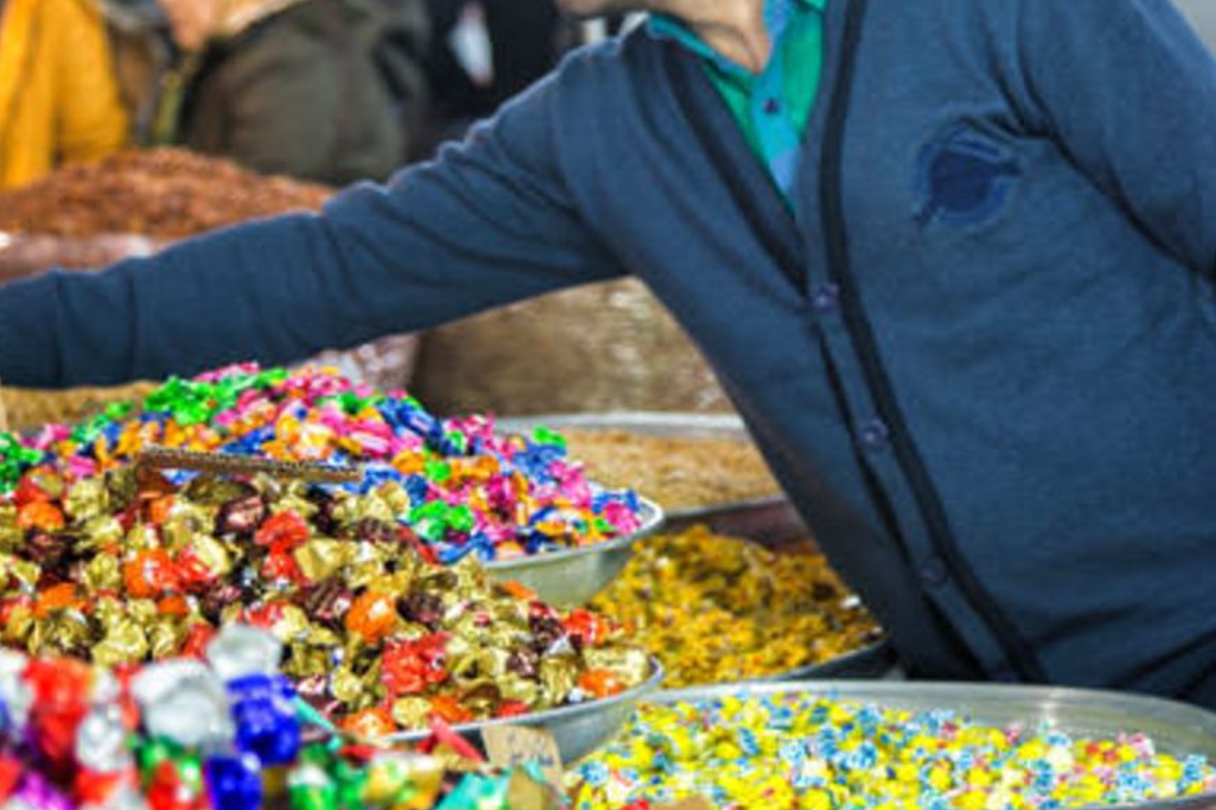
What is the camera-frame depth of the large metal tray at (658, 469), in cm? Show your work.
Edge pixels: (506, 421), (804, 536)
Actual size parallel to the image plane: about 32.3 cm
Apparent size = sqrt((804 - 506)^2 + (536 - 421)^2) = 319 px
Focal length: about 2860 px
Distance from the camera = focal length * actual size / apparent size = 2860 * 32.3 / 319 = 289.6 cm
